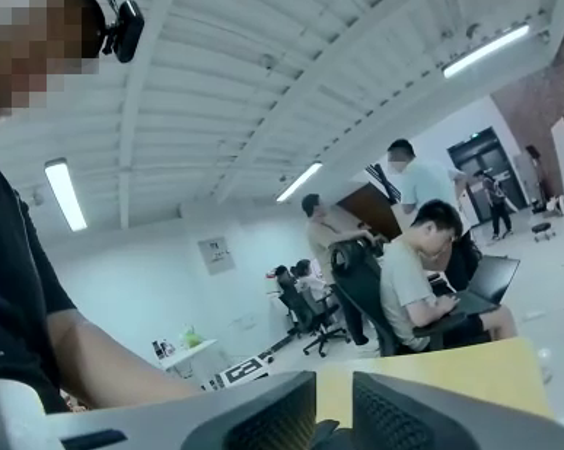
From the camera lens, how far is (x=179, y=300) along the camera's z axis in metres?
3.217

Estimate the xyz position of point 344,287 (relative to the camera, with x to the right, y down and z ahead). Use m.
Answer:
(0.298, 0.299, 0.993)

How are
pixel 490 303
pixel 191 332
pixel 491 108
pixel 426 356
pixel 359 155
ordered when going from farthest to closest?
pixel 491 108, pixel 359 155, pixel 191 332, pixel 490 303, pixel 426 356

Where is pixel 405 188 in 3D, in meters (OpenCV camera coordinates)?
(0.911, -0.305, 1.496)

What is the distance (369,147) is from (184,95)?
3238 millimetres

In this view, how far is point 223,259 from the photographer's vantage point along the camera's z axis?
383.0cm

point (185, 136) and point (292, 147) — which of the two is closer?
point (185, 136)

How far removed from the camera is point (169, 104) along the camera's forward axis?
80.69 inches

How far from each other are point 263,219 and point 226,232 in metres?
0.877

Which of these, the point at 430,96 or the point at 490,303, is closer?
the point at 490,303

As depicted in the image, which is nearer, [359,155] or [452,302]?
[452,302]

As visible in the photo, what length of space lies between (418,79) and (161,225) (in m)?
4.575

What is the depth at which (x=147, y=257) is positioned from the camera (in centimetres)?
329.3

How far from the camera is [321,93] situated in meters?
2.625

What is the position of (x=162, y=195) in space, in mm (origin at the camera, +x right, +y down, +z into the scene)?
(-1909, -503, 3482)

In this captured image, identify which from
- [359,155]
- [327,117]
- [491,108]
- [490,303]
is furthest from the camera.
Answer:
[491,108]

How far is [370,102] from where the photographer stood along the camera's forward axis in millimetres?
3025

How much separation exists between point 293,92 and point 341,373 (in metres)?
2.692

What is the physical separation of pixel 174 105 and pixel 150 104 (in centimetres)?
22.8

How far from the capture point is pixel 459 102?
260.8 cm

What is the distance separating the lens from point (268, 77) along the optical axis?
2.189 m

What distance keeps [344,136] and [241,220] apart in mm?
2472

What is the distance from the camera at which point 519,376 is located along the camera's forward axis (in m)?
0.174
